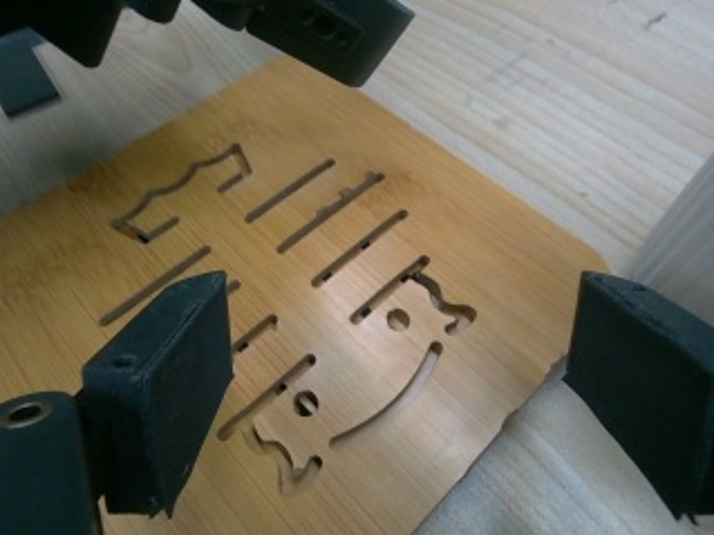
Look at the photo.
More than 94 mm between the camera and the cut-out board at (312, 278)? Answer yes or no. Yes
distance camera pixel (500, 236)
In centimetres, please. 13.9 cm, roughly.
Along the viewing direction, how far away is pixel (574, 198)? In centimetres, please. Roughly 16.1 cm from the viewpoint.
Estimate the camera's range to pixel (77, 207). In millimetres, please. I'd say 150 mm.
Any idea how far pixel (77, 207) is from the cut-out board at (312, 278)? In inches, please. ~3.1 in
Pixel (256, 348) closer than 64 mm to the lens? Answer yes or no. No
